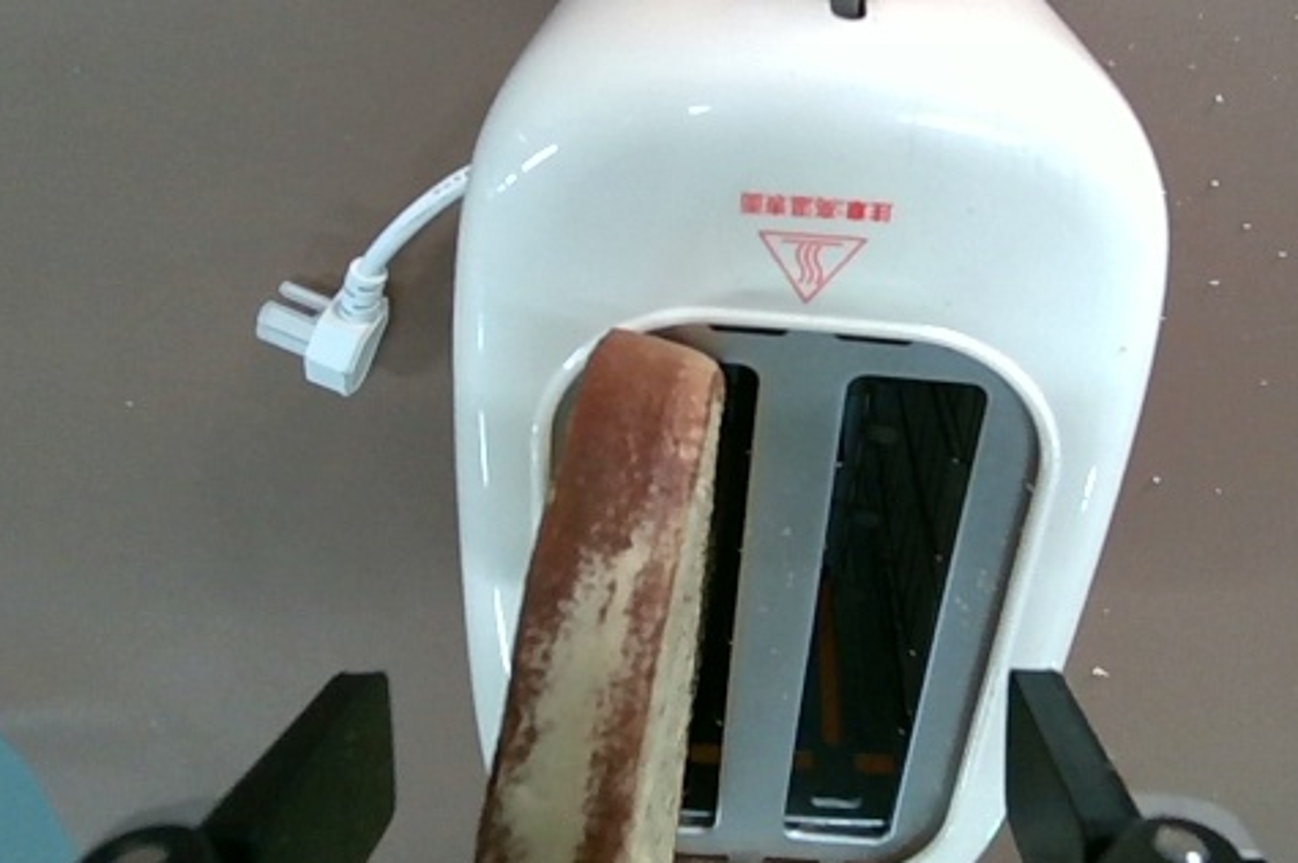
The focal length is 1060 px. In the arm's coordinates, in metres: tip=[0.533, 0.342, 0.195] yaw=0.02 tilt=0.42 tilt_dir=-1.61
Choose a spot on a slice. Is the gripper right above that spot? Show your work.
Slice: at (575, 850)
Spot straight below the gripper: (706, 649)
Offset right in the picture ~ -0.011 m
Offset up in the picture ~ 0.019 m, ignoring height (the point only appears below the landing spot because of the viewpoint)
Picture right, in the arm's axes = (cos(yaw), sin(yaw)) = (cos(0.02), sin(0.02)) = (1.000, 0.020)
Picture up, in the arm's axes = (-sin(yaw), cos(yaw)) = (-0.020, 1.000)
Move = offset right * picture right + offset up * picture up = -0.011 * (1.000, 0.020) + 0.019 * (-0.020, 1.000) = (-0.011, 0.019) m
Target = tip + move = (0.533, 0.342) + (-0.011, 0.019) = (0.522, 0.361) m
Distance to move = sqrt((-0.011)**2 + 0.019**2) = 0.022 m
Lined up (within 0.02 m)? 0.022 >= 0.02, so no
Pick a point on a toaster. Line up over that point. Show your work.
Toaster: at (799, 140)
Spot straight below the gripper: (706, 649)
Offset right in the picture ~ 0.016 m
Offset up in the picture ~ 0.076 m
Picture right, in the arm's axes = (cos(yaw), sin(yaw)) = (cos(0.02), sin(0.02)) = (1.000, 0.020)
Picture up, in the arm's axes = (-sin(yaw), cos(yaw)) = (-0.020, 1.000)
Move = offset right * picture right + offset up * picture up = 0.016 * (1.000, 0.020) + 0.076 * (-0.020, 1.000) = (0.014, 0.076) m
Target = tip + move = (0.533, 0.342) + (0.014, 0.076) = (0.547, 0.418) m
Distance to move = sqrt(0.014**2 + 0.076**2) = 0.077 m
Lined up before moving (within 0.02 m)? 0.077 >= 0.02, so no
